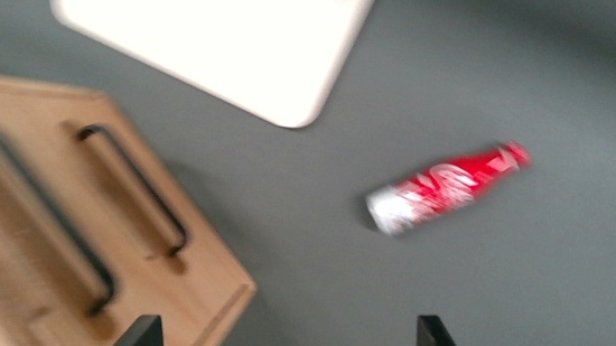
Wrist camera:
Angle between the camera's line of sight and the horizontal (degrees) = 80
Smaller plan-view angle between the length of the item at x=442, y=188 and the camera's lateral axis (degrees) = 24
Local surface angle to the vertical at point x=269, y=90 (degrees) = 89
